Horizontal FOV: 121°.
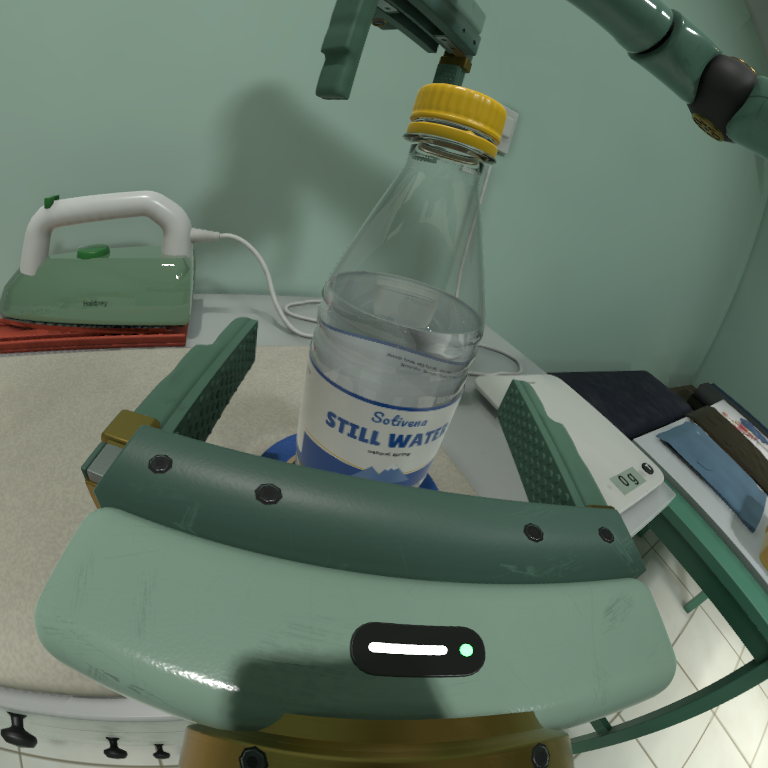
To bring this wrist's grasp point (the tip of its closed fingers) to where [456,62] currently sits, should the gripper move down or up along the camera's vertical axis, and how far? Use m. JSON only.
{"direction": "up", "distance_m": 0.258}

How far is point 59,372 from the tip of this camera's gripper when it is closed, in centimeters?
29.9

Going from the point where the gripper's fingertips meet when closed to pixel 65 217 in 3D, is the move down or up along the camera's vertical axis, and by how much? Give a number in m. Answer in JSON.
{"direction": "up", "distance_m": 0.169}

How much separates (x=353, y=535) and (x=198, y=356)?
83 mm

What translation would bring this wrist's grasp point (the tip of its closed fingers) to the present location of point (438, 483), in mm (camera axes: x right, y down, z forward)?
(39, 78, 100)

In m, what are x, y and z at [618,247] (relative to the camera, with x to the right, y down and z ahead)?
(0.624, -0.363, 0.779)

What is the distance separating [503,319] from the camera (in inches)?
29.63

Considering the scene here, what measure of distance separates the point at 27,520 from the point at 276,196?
0.463 meters

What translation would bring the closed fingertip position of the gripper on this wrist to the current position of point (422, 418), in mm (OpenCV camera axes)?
(13, 18, -27)

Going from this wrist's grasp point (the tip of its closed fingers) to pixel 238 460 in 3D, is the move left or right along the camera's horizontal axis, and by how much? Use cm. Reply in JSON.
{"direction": "left", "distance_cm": 2.7}

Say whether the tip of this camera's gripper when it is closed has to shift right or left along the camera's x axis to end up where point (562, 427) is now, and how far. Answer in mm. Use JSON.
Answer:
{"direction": "right", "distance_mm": 68}

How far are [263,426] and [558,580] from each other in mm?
236

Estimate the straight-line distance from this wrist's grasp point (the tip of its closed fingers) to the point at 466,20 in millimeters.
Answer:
269

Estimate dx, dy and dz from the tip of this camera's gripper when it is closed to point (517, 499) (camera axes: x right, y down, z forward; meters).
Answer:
(0.110, 0.102, 0.125)

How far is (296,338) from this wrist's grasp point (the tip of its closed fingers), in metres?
0.290

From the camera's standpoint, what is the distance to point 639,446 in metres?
0.577

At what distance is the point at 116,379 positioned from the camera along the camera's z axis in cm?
25.0

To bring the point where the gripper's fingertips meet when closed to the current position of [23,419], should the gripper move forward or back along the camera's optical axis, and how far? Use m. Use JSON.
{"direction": "forward", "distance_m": 0.025}

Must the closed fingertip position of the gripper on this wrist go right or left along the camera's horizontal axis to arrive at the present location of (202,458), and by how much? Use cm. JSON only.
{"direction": "left", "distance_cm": 3.3}

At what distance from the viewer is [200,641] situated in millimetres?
33
